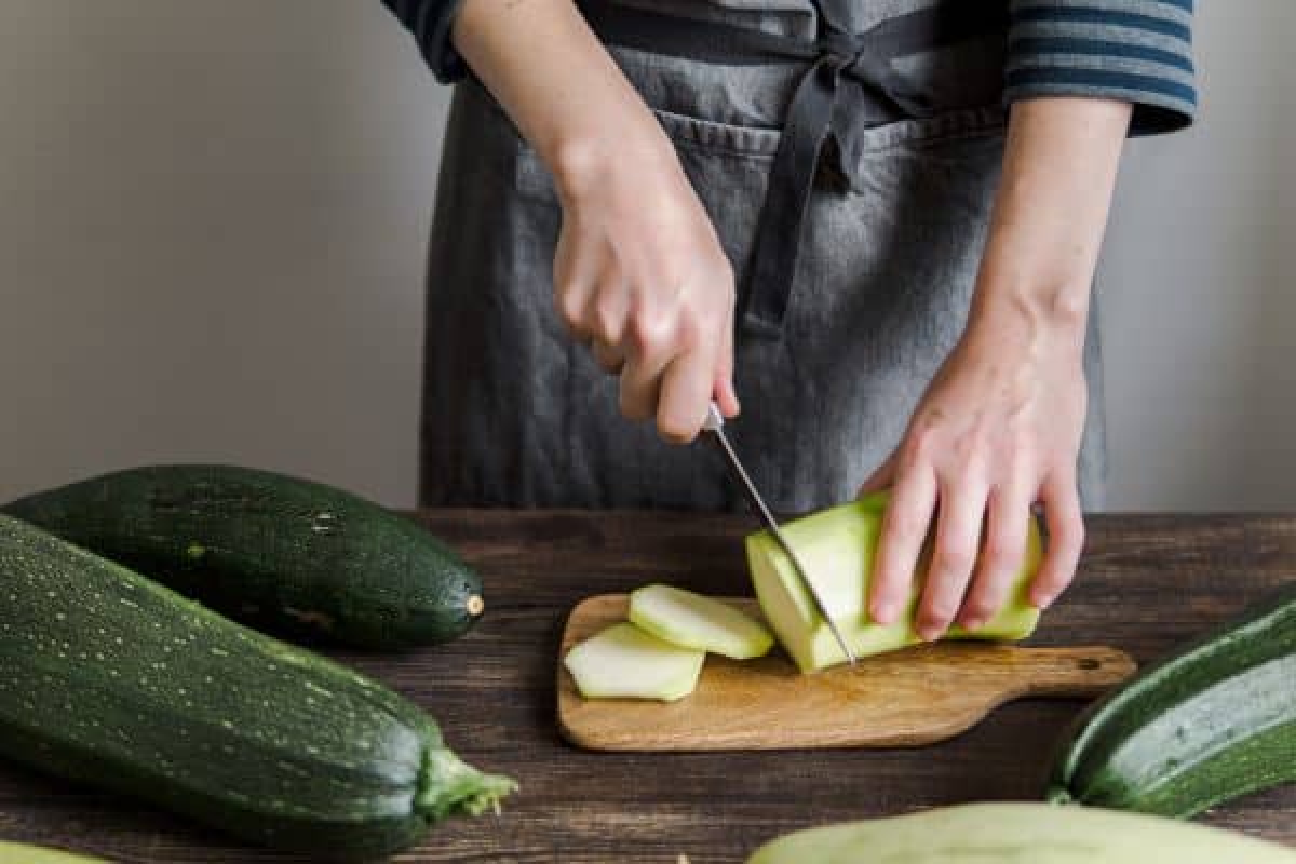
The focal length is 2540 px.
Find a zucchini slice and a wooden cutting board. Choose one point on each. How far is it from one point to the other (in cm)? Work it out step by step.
Zucchini slice: pixel (698, 623), depth ≈ 139.1 cm
Wooden cutting board: pixel (830, 694), depth ≈ 136.2 cm
Gap in the image plane ≈ 7.9 cm
Depth gap = 139.1 − 136.2 = 2.9 cm
Distance = √(gap in the image plane² + depth gap²) = √(7.9² + 2.9²) = 8.4 cm
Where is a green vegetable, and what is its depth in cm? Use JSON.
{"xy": [847, 588], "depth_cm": 136.4}
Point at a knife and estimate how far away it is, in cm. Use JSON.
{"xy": [770, 519], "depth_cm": 138.9}
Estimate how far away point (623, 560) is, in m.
1.50
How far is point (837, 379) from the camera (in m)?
1.62
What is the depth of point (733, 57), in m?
1.55
